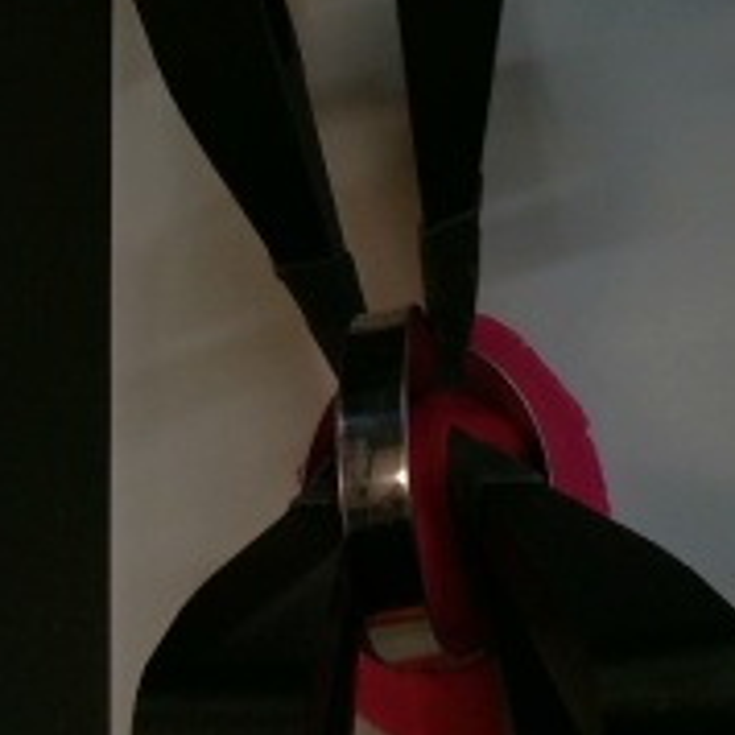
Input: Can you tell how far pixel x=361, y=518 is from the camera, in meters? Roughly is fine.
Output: 0.10 meters
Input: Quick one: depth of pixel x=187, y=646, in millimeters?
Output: 77 millimeters
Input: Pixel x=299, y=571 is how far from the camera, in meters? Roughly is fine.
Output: 0.09 meters
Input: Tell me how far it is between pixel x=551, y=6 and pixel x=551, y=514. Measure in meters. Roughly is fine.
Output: 0.12 meters
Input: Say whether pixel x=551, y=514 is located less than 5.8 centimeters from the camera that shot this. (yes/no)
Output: no
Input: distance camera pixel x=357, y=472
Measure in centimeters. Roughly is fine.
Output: 10 centimeters
